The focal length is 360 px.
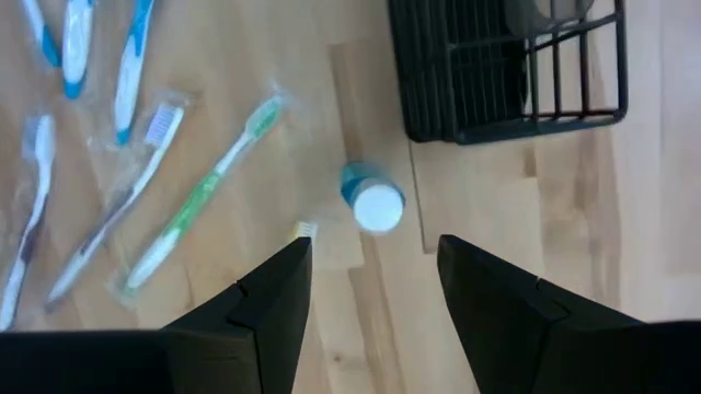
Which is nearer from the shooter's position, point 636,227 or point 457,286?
point 457,286

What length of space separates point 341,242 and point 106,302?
184mm

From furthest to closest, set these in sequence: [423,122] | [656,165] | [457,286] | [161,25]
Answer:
[656,165] > [161,25] > [423,122] > [457,286]

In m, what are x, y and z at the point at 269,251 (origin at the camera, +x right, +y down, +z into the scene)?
(-0.057, 0.042, 0.263)

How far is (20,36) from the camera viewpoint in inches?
9.09

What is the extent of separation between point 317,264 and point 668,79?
10.88 inches

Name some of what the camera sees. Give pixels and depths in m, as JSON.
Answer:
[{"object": "green brush", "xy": [203, 197], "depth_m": 0.252}]

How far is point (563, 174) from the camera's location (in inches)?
10.02

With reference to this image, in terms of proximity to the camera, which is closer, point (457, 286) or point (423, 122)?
point (457, 286)

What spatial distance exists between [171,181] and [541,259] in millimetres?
276

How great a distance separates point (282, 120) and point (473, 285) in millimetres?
191

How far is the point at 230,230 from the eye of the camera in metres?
0.259

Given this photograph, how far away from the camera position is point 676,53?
9.42 inches

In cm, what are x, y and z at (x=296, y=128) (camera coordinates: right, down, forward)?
(-3.6, -4.5, 24.6)

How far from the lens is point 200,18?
0.232 metres

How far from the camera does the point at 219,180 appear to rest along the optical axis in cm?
25.2

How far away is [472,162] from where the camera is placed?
0.825 ft

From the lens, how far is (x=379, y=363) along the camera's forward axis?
28.1cm
